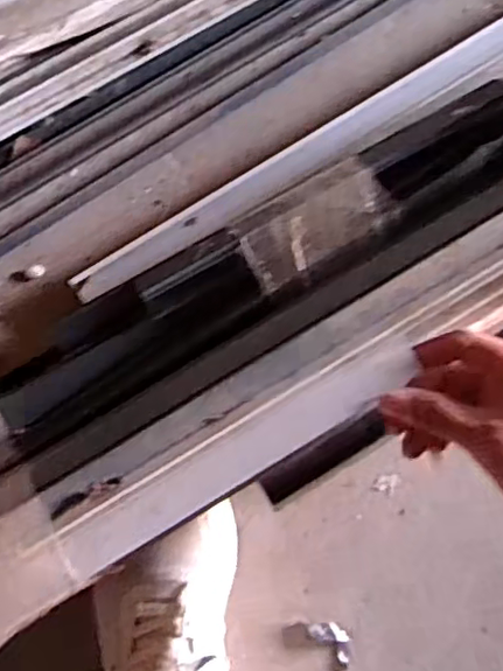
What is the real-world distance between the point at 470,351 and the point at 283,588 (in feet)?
0.903

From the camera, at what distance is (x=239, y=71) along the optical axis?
0.533 m

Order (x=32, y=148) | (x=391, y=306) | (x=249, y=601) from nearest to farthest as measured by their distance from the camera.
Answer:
(x=391, y=306), (x=32, y=148), (x=249, y=601)

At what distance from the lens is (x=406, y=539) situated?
61.0 centimetres

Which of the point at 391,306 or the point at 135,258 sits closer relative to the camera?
the point at 391,306

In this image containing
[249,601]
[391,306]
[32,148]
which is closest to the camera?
[391,306]

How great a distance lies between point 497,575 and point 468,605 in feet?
0.117

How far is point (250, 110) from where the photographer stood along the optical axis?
0.540 m

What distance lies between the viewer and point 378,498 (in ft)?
1.966

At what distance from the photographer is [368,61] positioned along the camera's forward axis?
552 millimetres

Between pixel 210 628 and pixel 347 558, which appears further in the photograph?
pixel 347 558

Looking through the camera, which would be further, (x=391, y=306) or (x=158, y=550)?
(x=158, y=550)

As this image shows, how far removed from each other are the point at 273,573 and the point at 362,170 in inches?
12.94

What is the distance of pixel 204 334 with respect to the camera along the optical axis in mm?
462

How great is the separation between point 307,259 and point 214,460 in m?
0.139

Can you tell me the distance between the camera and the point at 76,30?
0.500 meters

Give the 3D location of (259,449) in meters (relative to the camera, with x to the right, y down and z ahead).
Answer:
(0.005, 0.071, 0.440)

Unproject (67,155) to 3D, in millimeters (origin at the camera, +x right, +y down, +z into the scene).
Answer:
(-140, -136, 515)

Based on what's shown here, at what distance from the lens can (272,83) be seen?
53.9 centimetres

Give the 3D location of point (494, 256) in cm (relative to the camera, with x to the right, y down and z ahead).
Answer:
(14.9, -4.9, 43.4)

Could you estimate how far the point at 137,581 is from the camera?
514 millimetres

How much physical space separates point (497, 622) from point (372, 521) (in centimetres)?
14.4

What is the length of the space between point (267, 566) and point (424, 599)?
0.145 meters
